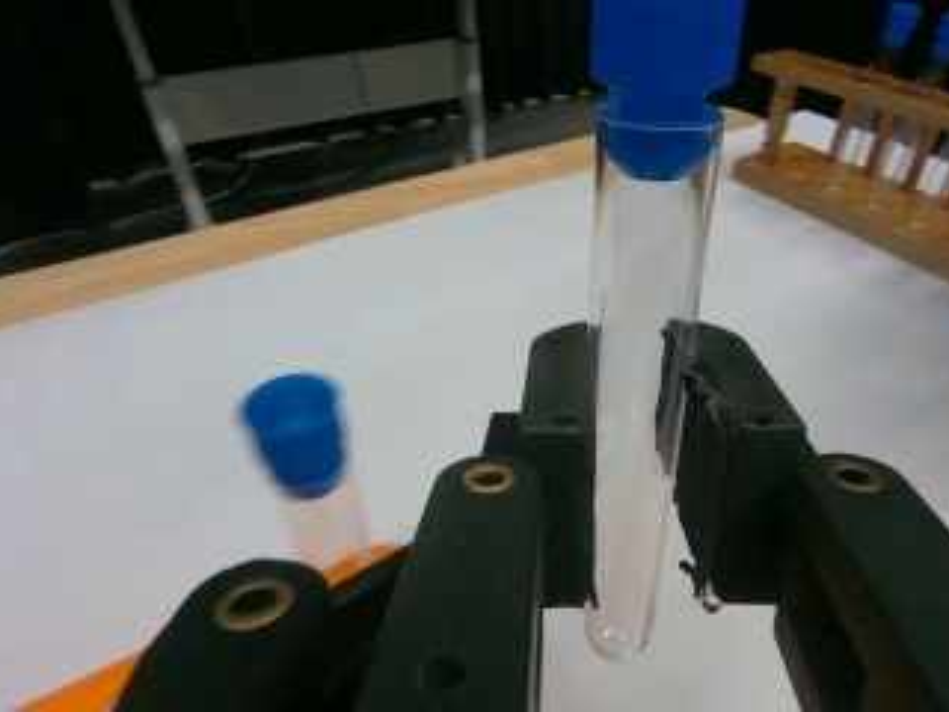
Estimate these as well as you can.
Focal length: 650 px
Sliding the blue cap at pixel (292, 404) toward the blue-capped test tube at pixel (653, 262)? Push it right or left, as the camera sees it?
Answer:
right
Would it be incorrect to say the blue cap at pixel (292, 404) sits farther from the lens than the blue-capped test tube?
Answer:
no
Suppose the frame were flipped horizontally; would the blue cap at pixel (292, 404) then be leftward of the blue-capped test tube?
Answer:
no
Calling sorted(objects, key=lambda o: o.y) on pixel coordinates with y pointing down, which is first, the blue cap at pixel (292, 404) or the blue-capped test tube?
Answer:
the blue-capped test tube
